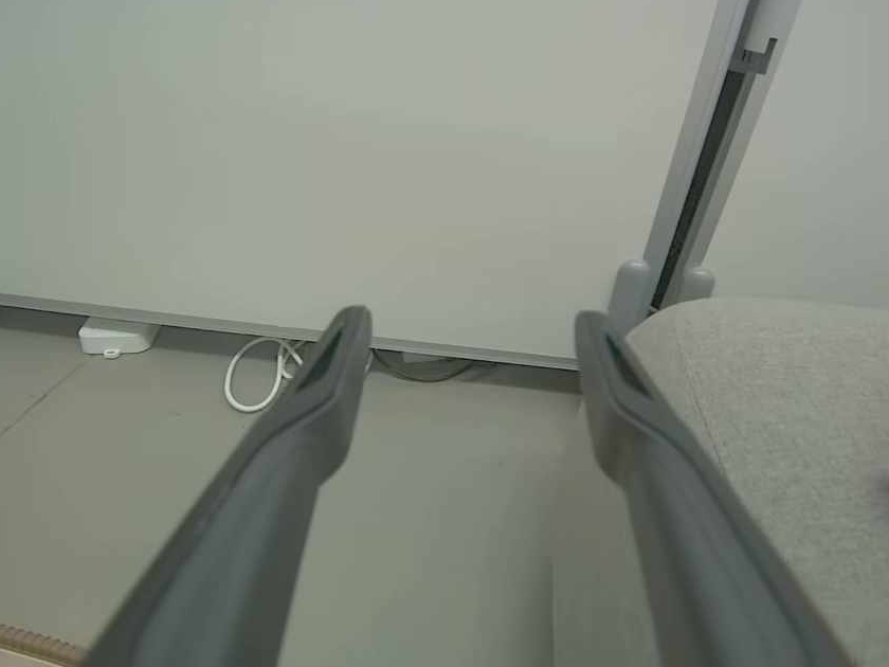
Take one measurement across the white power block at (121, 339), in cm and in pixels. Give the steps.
Physical span ≈ 9.9 cm
Opposite edges: (79, 335), (152, 343)
Span in the image = √((152 - 79)² + (343 - 335)²) = 73 px
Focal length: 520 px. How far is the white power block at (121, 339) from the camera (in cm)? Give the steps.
Distance = focal length × physical span / span in the image = 520 × 9.9 / 73 = 70.5 cm
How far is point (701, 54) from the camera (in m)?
0.51
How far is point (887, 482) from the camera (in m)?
0.21
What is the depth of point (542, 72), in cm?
53.1
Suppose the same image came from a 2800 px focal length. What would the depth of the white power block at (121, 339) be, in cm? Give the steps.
Distance = focal length × physical span / span in the image = 2800 × 9.9 / 73 = 379.7 cm
